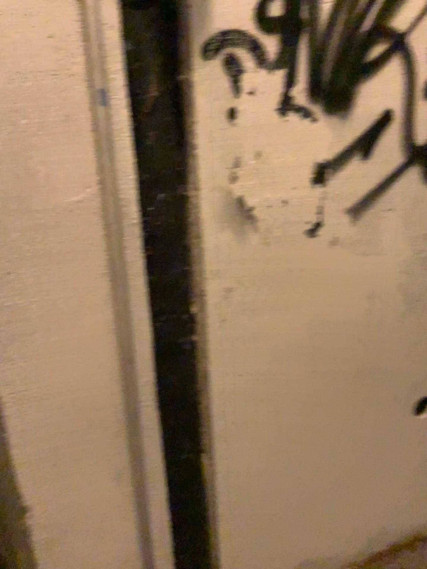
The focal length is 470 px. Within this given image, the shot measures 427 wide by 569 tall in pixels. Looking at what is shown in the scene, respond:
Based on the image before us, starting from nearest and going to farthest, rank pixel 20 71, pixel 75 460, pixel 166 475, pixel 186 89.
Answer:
1. pixel 20 71
2. pixel 186 89
3. pixel 75 460
4. pixel 166 475

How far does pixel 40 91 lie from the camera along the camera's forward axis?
2.60 feet

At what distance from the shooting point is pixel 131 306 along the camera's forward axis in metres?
0.96

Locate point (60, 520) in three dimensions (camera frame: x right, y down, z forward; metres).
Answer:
(-0.33, 0.53, 1.03)

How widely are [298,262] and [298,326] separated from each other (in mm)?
168

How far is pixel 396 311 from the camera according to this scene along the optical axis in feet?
4.12

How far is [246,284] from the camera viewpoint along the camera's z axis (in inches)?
42.1

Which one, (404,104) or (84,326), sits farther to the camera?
(404,104)

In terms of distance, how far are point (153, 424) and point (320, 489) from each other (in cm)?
61

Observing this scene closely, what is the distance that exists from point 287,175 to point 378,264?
0.35 meters

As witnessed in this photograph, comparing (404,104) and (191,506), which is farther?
(191,506)

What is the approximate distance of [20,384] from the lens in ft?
3.00

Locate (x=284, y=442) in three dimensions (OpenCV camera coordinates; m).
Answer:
(0.19, 0.44, 1.27)

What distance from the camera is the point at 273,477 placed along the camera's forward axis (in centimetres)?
129

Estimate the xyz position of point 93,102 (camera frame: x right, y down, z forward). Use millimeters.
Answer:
(-202, -299, 807)

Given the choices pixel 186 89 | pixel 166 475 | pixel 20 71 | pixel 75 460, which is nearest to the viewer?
pixel 20 71

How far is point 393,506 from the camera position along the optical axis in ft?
5.18

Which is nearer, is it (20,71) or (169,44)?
(20,71)

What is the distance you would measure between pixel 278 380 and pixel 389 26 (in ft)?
2.80

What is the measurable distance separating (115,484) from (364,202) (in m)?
0.87

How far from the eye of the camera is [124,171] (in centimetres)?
90

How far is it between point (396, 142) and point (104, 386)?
0.85 metres

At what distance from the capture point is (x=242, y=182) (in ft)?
3.23
